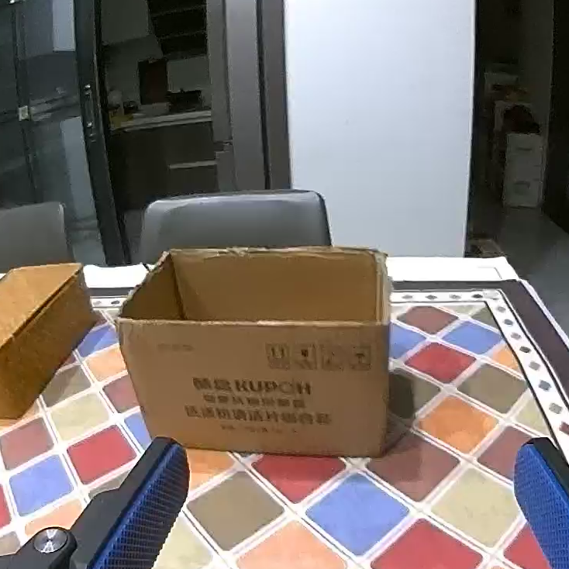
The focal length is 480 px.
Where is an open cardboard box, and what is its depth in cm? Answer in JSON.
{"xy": [260, 387], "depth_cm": 38.9}
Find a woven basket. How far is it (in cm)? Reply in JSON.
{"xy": [8, 344], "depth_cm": 44.6}
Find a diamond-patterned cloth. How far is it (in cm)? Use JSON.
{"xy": [368, 550], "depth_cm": 34.3}
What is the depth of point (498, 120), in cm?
347.8
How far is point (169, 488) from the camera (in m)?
0.101
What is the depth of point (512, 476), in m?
0.403
